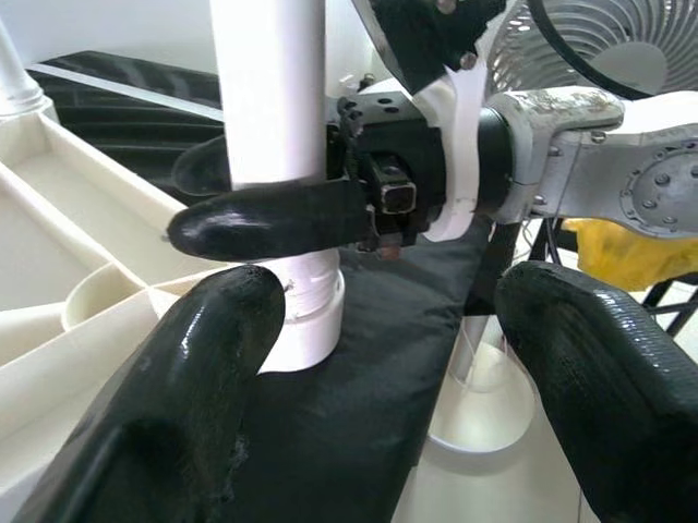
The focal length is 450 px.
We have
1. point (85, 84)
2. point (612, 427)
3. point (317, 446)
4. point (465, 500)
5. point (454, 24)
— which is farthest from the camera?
point (465, 500)

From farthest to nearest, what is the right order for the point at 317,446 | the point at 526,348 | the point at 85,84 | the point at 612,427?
1. the point at 85,84
2. the point at 317,446
3. the point at 526,348
4. the point at 612,427

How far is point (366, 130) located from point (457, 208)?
0.046m

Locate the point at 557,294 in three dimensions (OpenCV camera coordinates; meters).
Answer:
(0.036, 0.006, 0.075)

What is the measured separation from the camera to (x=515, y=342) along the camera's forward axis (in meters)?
0.094

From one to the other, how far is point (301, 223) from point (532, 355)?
8.3cm

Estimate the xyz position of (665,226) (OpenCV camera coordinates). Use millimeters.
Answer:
(139, -15, 187)

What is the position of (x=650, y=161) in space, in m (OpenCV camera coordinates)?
(0.121, -0.040, 0.172)

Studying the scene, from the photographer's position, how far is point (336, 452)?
20.7cm

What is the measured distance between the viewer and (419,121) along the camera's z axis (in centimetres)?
15.2

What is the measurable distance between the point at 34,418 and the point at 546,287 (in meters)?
0.207

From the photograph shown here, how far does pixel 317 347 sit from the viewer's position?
8.67 inches

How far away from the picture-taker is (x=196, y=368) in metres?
0.064

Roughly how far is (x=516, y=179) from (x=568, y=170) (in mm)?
22

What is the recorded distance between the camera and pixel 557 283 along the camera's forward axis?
77mm

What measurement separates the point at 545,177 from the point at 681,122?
5.5cm

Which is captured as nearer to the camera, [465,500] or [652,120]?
[652,120]

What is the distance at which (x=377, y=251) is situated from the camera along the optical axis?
0.590 ft

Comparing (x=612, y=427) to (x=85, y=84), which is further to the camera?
(x=85, y=84)

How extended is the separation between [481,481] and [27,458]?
2.772ft

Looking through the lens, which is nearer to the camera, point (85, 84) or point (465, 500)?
point (85, 84)

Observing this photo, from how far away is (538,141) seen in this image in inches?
6.43

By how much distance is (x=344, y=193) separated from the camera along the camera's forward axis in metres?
0.147
